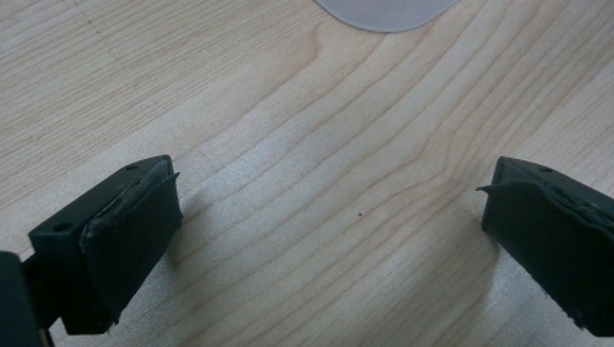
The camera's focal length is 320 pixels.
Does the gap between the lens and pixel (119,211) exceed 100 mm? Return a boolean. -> false
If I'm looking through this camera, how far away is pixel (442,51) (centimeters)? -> 12.2 cm
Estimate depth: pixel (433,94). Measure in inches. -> 4.5 in
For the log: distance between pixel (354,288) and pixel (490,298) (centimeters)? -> 3.8 cm
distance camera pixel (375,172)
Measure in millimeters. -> 102 mm
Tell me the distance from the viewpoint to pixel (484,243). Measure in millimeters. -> 93 mm
